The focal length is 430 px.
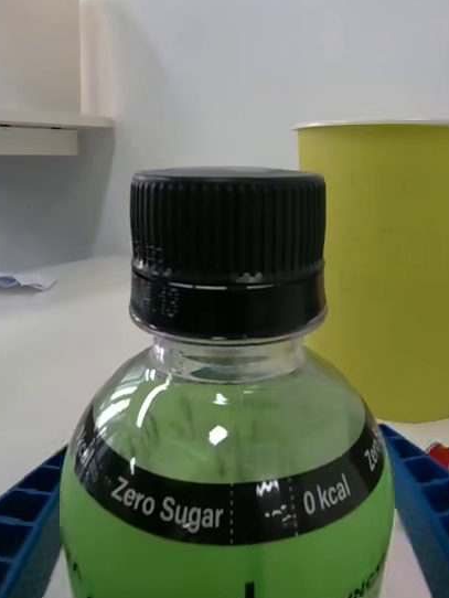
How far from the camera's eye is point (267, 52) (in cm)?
56.6

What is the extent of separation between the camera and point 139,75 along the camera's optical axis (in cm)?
75.4

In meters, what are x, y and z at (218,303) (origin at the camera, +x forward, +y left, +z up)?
(0.100, 0.001, -0.001)

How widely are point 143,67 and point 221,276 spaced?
76.1 centimetres

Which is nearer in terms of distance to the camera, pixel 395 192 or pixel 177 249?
pixel 177 249

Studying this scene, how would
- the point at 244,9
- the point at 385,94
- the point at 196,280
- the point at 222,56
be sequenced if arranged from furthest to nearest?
the point at 222,56 → the point at 244,9 → the point at 385,94 → the point at 196,280

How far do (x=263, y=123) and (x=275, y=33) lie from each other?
4.14 inches

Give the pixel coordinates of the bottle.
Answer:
(231,513)

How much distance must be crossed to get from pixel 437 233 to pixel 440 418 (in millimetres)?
163

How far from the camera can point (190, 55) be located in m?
0.663

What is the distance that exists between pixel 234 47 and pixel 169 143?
7.71 inches

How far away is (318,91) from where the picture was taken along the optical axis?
1.729ft

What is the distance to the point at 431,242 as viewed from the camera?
0.963ft

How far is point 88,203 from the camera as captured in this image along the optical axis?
3.121 feet

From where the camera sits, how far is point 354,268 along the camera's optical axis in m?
0.324

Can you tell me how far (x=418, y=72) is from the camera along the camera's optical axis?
17.29 inches

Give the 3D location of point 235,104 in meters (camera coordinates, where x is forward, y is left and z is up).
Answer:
(0.626, -0.016, 0.278)

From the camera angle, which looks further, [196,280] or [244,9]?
[244,9]
